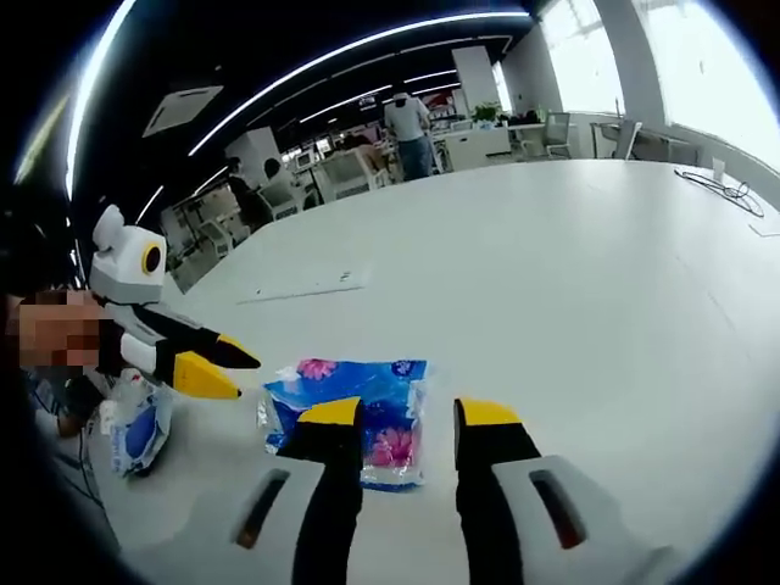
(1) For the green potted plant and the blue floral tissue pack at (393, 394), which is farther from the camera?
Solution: green potted plant
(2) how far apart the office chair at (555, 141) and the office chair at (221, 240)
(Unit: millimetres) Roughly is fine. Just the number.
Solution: 4080
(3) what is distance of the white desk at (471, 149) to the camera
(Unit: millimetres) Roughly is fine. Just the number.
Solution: 2559
